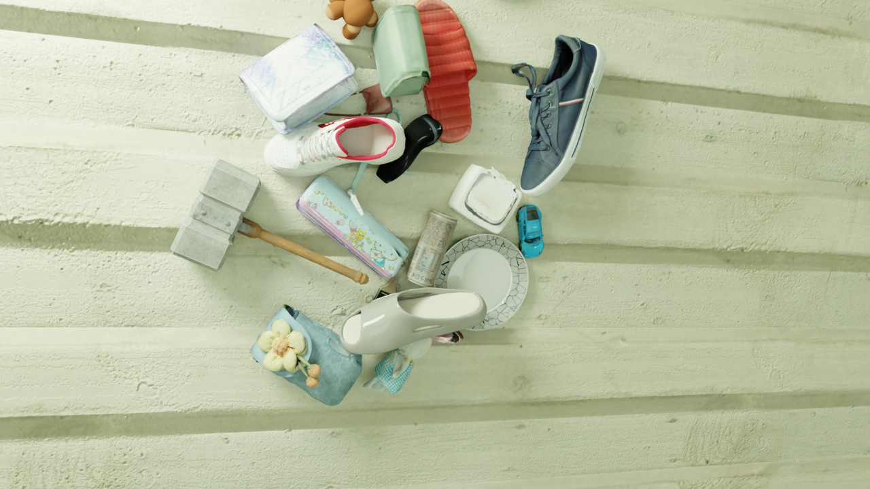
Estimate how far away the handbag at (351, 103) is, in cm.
106.1
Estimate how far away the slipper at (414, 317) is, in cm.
108.8
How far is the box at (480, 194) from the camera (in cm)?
112.4
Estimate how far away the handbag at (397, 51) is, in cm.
101.5
